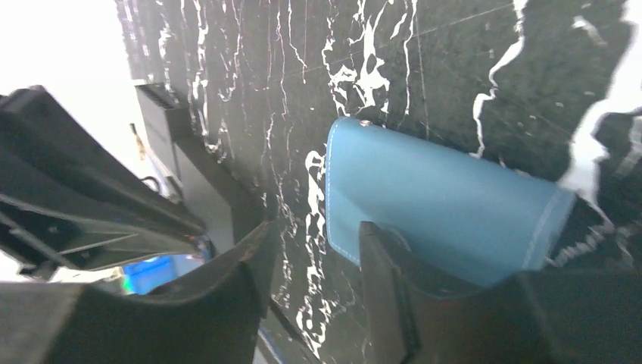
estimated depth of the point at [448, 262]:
12.3 cm
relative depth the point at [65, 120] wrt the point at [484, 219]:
7.7 cm
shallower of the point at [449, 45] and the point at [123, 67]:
The point at [449, 45]
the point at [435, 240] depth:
12.6 cm
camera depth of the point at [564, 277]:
3.4 cm
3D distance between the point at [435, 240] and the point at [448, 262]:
0.9 cm
